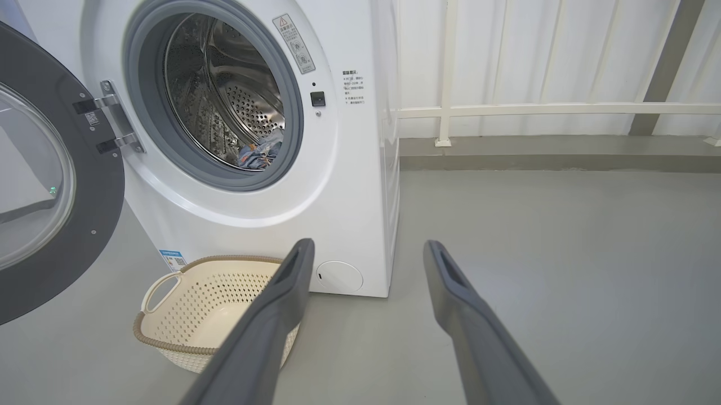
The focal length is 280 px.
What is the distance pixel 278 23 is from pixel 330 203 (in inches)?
11.41

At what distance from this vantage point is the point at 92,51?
436mm

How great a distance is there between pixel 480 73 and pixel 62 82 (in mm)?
1264

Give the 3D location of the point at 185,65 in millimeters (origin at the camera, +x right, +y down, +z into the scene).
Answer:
(-407, -319, 635)

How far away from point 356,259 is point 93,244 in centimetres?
47.5

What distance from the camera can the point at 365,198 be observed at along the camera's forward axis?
491 mm

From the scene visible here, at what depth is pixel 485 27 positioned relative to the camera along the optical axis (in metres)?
1.057

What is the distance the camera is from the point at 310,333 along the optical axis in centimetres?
59.0

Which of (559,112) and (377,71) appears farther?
(559,112)

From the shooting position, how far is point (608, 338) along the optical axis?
50.8 cm

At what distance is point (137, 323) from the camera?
484 millimetres

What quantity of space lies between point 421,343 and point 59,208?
669 millimetres

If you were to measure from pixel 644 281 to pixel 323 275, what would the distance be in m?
0.735

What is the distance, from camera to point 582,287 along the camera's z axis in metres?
0.621

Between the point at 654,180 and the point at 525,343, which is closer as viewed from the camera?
the point at 525,343

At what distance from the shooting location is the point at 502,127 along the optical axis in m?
1.298

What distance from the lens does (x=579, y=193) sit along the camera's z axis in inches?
38.50

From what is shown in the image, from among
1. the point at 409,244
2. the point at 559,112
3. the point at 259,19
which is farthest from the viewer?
the point at 559,112

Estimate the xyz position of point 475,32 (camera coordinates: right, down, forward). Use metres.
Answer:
(0.453, -0.664, 1.071)

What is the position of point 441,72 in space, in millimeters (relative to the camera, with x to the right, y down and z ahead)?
(336, -537, 1140)

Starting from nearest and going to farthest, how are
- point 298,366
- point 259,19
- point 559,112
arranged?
point 259,19 < point 298,366 < point 559,112

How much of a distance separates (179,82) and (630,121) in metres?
1.716

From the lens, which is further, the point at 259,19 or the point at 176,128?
the point at 176,128
